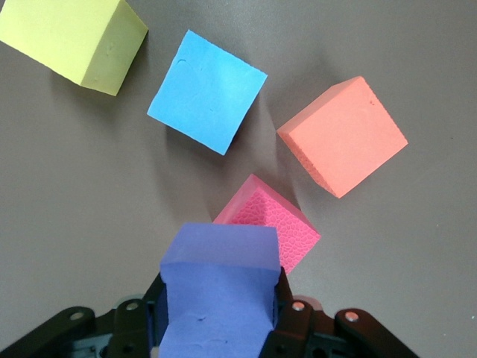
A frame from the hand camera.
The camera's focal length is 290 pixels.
Q1. If this photo were flipped left-to-right, would the red block at [345, 134] appear to the left or right of the light blue block at [207, 92]?
A1. left

Q2. Which appears later when sweeping across the photo from left to right, the yellow block at [88, 40] or the light blue block at [207, 92]?
A2. the light blue block

Q3. Where would you grab the yellow block at [88, 40], its right or left side, to pull it in toward the middle of the image?
A3. right

